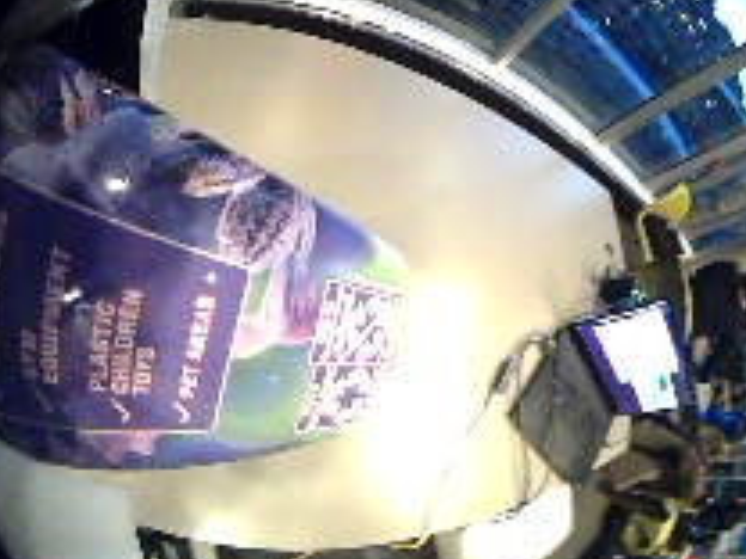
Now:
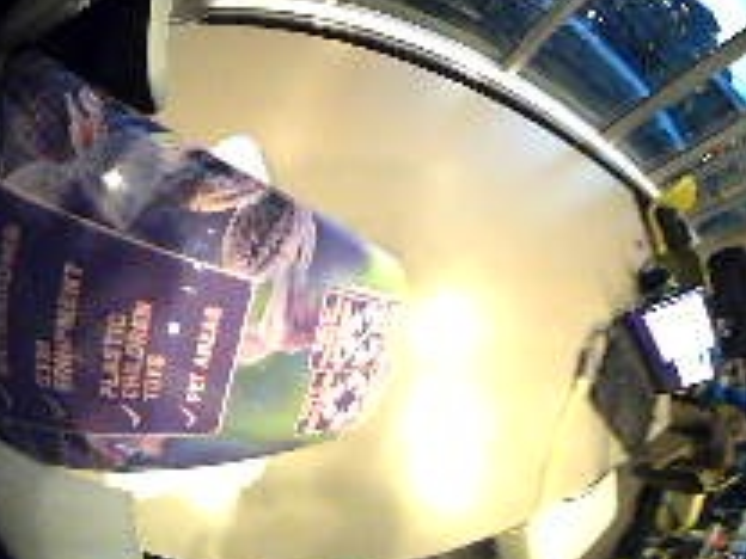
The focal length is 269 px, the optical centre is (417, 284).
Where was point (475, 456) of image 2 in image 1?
[335, 458]
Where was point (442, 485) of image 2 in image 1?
[295, 480]
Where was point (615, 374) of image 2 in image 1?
[548, 392]
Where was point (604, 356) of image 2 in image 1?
[533, 371]
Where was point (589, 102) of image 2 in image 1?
[589, 103]
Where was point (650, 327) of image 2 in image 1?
[603, 342]
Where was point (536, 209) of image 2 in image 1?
[466, 198]
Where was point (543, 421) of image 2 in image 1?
[434, 434]
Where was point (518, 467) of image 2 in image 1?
[393, 480]
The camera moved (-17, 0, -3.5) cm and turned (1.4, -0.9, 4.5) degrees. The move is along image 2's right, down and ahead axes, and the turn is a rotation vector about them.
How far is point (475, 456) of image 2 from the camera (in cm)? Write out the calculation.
Same point in image 1: (335, 458)
Lens distortion: too large to triangulate
Estimated depth: about 34.6 cm
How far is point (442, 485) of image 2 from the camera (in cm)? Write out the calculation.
Same point in image 1: (295, 480)
Lens distortion: too large to triangulate
Estimated depth: about 31.5 cm
